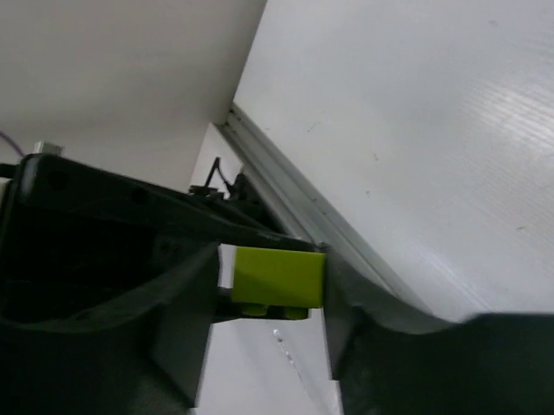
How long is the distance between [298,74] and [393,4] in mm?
172

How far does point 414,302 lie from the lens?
344 millimetres

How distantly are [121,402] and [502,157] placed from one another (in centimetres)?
31.5

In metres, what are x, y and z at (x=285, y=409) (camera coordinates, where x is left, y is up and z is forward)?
(-0.012, -0.286, 0.502)

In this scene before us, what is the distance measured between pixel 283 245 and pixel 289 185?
38.3cm

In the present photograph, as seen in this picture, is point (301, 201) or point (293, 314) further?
point (301, 201)

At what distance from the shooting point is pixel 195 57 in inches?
27.24

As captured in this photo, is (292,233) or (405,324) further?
(292,233)

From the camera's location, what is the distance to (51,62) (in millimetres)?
597

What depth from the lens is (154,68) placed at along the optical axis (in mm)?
672

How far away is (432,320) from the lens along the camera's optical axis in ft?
0.237

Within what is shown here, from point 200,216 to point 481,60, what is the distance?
11.42 inches

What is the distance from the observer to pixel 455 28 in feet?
1.069

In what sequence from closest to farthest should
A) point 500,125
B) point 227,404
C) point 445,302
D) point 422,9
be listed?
point 500,125 < point 445,302 < point 422,9 < point 227,404

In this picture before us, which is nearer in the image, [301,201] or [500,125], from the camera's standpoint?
[500,125]

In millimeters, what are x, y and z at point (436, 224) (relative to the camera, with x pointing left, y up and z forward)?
(-149, -16, 330)

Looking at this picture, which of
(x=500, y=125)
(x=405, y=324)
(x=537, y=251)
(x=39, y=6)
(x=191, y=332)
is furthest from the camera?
(x=39, y=6)

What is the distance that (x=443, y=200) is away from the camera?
325mm

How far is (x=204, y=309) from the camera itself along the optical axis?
0.120 metres

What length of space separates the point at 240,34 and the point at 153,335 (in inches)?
28.66

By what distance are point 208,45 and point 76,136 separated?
30.8 centimetres

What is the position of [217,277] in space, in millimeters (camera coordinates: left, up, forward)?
(24, -28, 141)

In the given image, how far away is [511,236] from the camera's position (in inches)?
10.86
